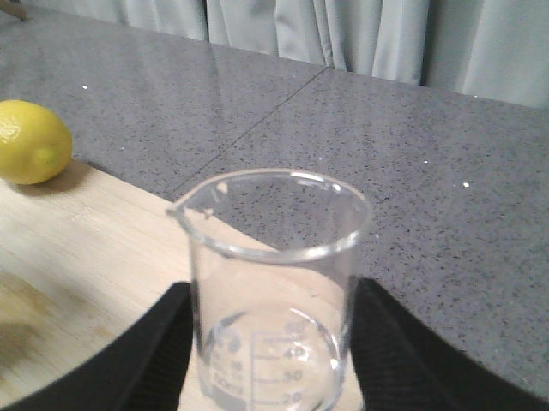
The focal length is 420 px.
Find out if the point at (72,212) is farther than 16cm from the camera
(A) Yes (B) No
(A) Yes
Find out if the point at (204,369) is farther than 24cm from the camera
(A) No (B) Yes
(A) No
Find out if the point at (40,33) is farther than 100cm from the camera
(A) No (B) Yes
(A) No
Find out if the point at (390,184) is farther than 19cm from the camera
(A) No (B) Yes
(B) Yes
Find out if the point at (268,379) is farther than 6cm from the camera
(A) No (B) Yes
(B) Yes
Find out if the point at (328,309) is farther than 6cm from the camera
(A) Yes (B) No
(A) Yes
